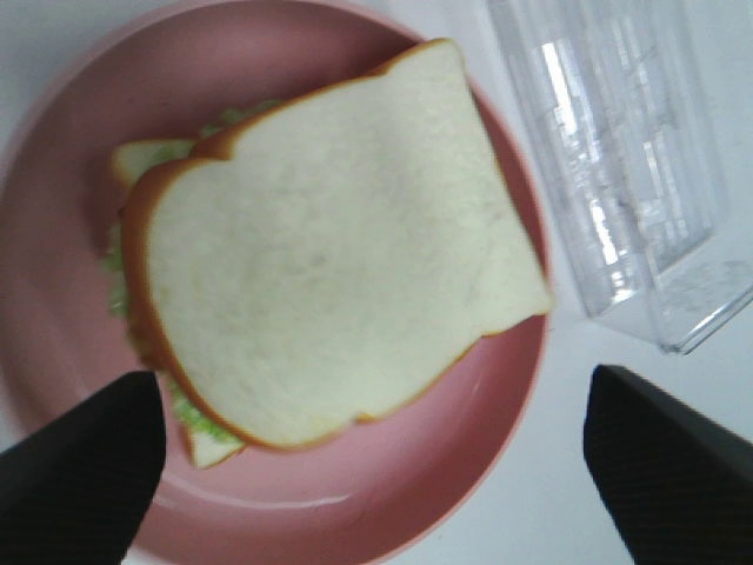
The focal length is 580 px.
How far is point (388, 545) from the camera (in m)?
0.225
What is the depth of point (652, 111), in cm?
32.7
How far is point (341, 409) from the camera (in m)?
0.180
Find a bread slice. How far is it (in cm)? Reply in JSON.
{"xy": [335, 244], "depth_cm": 17.5}
